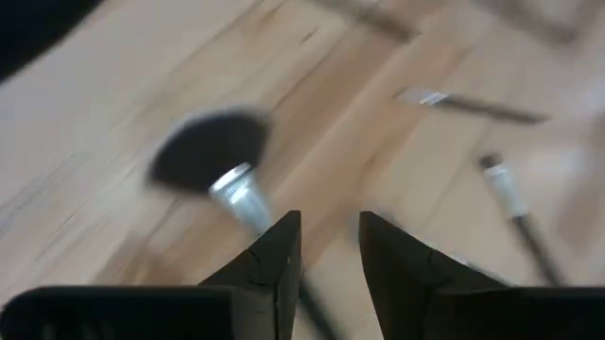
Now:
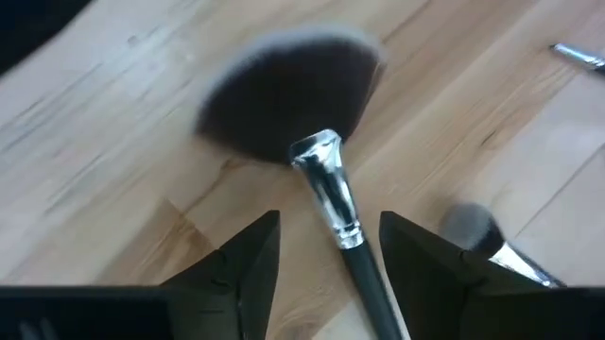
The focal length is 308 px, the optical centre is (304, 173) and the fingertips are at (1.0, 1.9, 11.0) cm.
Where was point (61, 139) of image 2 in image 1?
[52, 202]
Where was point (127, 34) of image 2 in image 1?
[97, 129]
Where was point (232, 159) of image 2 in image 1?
[173, 202]
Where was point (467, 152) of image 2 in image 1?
[357, 173]
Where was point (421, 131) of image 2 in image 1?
[314, 163]
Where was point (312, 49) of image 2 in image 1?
[220, 121]
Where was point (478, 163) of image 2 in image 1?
[368, 180]
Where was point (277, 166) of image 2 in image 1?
[205, 203]
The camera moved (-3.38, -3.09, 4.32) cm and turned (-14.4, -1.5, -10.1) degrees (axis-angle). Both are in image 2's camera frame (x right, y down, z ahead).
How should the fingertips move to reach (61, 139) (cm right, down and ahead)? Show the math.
Match in image 1: (52, 202)
Lens distortion: small
Without the rotation = (52, 202) rotated by (14.4, 1.5, 10.1) degrees = (65, 80)
Shift in y = 80 - 139 = -59 px
Pixels from centre = 80 - 173 = -93 px
Depth = (focal length * move down - pixels from centre * move ahead) / shift = (308 * (-3.09) - (-93) * 4.32) / (-59) = (-951.72 - (-401.76)) / (-59) = -549.96 / (-59) = 9.3 cm
Right of the camera = (x - centre x) * depth / focal length = (61 - 304) * 9.3 / 308 = -7.3 cm
Down from the camera = (y - centre y) * depth / focal length = (139 - 173) * 9.3 / 308 = -1.0 cm
From the fingertips = (right, down, depth) - fingertips = (-7.3, -1.0, 9.3) - (1.0, 1.9, 11.0) = (-8.3, -2.9, -1.7) cm
Between the fingers? no
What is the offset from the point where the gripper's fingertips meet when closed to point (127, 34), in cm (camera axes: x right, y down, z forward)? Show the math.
Match in image 1: (97, 129)
Lens distortion: small
Without the rotation = (97, 129) rotated by (14.4, 1.5, 10.1) degrees = (110, 8)
Shift in y = 8 - 34 = -26 px
Pixels from centre = 8 - 173 = -165 px
Depth = (focal length * move down - pixels from centre * move ahead) / shift = (308 * (-3.09) - (-165) * 4.32) / (-26) = (-951.72 - (-712.8)) / (-26) = -238.92 / (-26) = 9.2 cm
Right of the camera = (x - centre x) * depth / focal length = (127 - 304) * 9.2 / 308 = -5.3 cm
Down from the camera = (y - centre y) * depth / focal length = (34 - 173) * 9.2 / 308 = -4.2 cm
From the fingertips = (right, down, depth) - fingertips = (-5.3, -4.2, 9.2) - (1.0, 1.9, 11.0) = (-6.3, -6.1, -1.8) cm
Between the fingers? no
